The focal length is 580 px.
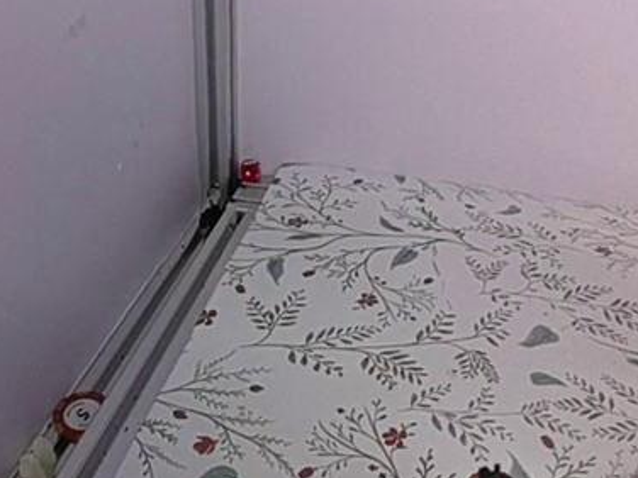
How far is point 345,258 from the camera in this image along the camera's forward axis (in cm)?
42.1

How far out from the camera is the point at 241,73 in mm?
515

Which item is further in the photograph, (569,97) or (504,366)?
(569,97)

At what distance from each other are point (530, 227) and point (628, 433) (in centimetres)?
21.9

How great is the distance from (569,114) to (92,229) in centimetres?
41.3

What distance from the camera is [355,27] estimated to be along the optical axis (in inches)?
18.94

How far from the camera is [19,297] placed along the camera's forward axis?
28.1 centimetres

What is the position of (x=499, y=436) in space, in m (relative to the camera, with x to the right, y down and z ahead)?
(0.099, 0.105, 0.289)

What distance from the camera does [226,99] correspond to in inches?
20.19

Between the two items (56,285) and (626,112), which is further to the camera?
(626,112)

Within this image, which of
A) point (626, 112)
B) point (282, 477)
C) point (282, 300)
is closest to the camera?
point (282, 477)

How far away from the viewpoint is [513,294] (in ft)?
1.299

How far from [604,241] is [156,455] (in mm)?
397

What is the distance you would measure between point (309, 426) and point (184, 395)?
0.229 feet

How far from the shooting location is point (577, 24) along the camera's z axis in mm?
446

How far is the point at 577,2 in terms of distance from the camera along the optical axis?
0.437 metres

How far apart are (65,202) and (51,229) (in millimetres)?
20

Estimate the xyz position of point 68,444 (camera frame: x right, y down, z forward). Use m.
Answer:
(-0.149, 0.128, 0.315)

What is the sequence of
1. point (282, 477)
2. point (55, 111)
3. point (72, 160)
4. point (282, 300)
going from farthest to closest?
point (282, 300) > point (72, 160) > point (55, 111) > point (282, 477)

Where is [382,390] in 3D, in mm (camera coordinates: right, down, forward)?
(37, 84, 315)

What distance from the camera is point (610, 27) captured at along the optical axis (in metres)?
0.442

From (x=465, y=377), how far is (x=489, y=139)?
0.262 metres
